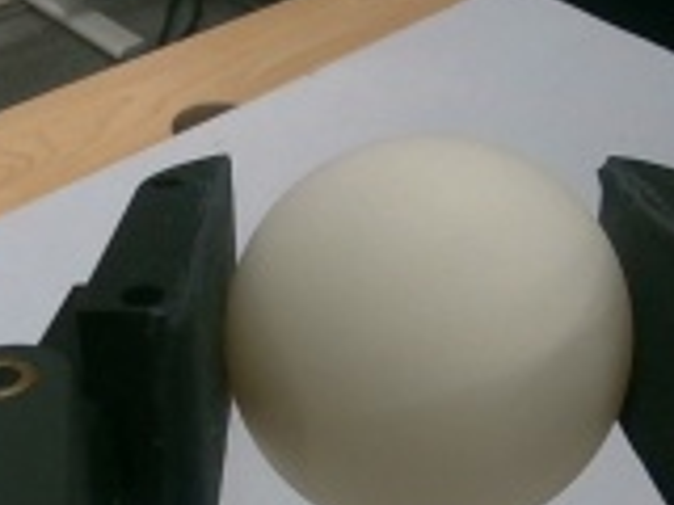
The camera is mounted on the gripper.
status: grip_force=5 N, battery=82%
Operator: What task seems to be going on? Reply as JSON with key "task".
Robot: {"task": "gripping a pale ball"}
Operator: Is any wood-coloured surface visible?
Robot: Yes, a light wood-coloured surface shows near the top left.
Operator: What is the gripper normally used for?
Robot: Grasping and holding objects
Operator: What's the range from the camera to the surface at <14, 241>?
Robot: around 38.9 centimetres
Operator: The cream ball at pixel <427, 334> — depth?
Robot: around 9.0 centimetres
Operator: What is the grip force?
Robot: The grip force is 5 N.
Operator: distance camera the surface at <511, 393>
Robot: around 9.0 centimetres
